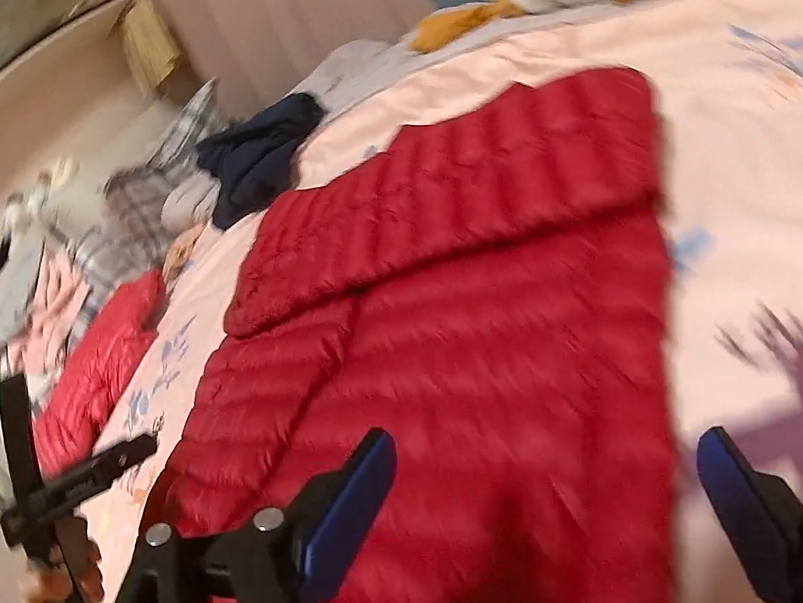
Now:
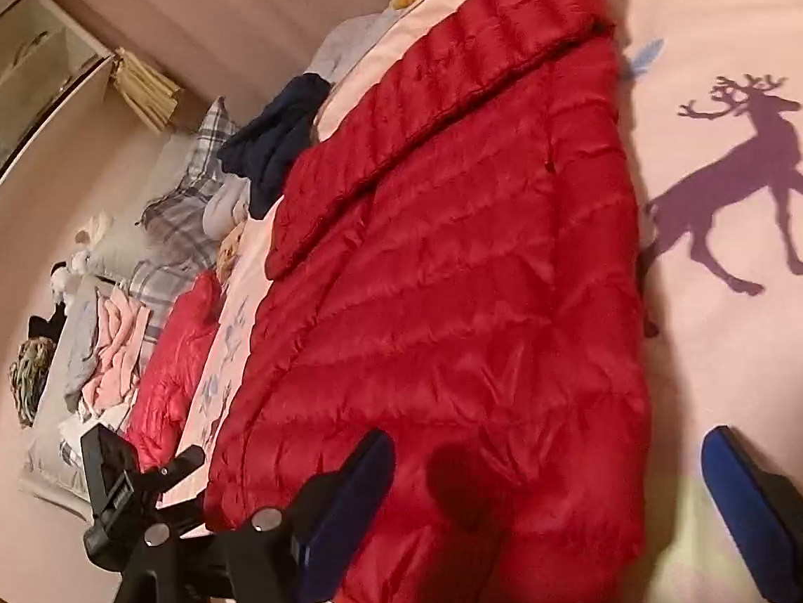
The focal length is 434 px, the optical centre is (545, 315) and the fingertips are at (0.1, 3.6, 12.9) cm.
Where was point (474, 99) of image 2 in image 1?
[499, 239]
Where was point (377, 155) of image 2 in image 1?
[378, 260]
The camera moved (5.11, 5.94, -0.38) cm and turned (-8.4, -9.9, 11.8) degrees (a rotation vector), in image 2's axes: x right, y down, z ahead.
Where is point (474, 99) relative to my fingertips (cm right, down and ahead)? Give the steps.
Match in image 1: (499, 239)
Lens distortion: too large to triangulate
Depth by eye ≈ 25.8 cm
Right of the camera ≈ -4.7 cm
Down from the camera ≈ -14.2 cm
From the fingertips = (right, down, depth) − fingertips = (-4.7, -14.2, 25.8) − (0.1, 3.6, 12.9) = (-4.8, -17.8, 12.9) cm
If I closed now, would that point be between the fingertips? no
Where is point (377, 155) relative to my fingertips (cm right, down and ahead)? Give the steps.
Match in image 1: (378, 260)
Lens distortion: too large to triangulate
Depth by eye ≈ 30.2 cm
Right of the camera ≈ -13.0 cm
Down from the camera ≈ -12.4 cm
From the fingertips = (right, down, depth) − fingertips = (-13.0, -12.4, 30.2) − (0.1, 3.6, 12.9) = (-13.1, -16.0, 17.3) cm
If I closed now, would that point be between the fingertips? no
